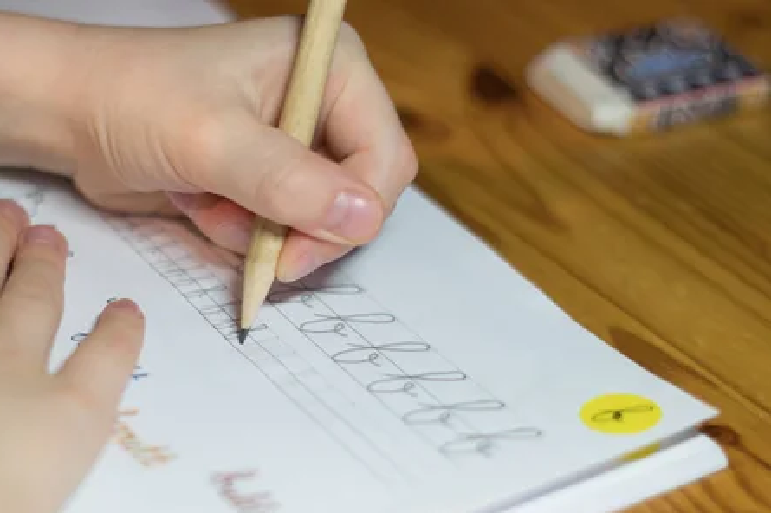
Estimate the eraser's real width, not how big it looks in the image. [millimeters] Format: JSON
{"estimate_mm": 19}
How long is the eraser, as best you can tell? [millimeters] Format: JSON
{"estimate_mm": 43}
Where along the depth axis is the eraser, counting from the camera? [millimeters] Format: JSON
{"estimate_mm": 327}
